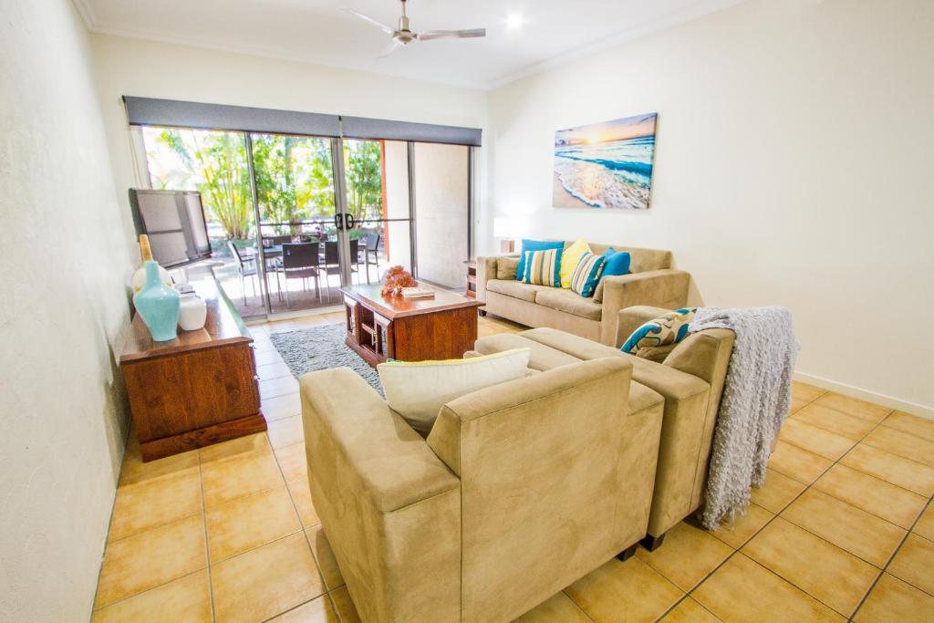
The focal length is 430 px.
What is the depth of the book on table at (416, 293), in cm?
346.7
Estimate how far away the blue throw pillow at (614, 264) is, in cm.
374.6
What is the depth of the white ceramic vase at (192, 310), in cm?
252.7
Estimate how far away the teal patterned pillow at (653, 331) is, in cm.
181.0
